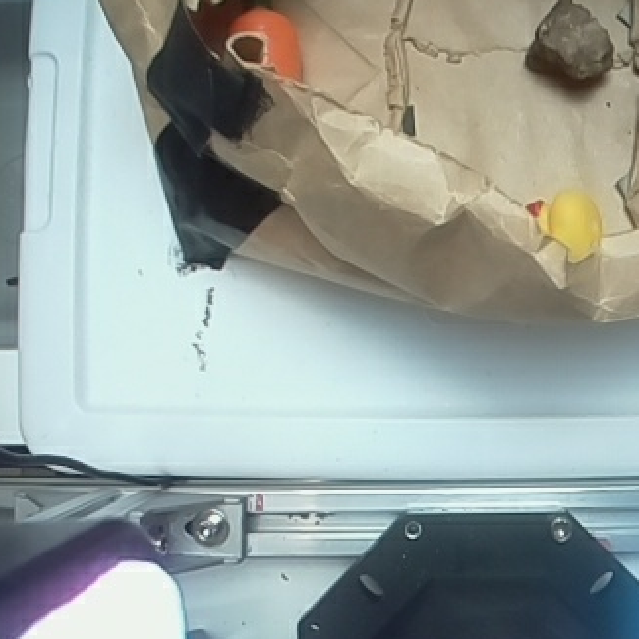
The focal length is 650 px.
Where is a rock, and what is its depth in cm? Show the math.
Position in the image: (573, 46)
Edge pixels: (554, 74), (594, 18)
Span in pixels = √((594 − 554)² + (74 − 18)²) = 69 px
Physical span ≈ 2.7 cm
Depth = focal length × physical span / span in pixels = 650 × 2.7 / 69 = 25.4 cm
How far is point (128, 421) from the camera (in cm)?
27.9
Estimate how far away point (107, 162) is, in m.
0.28
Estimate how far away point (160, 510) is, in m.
0.28
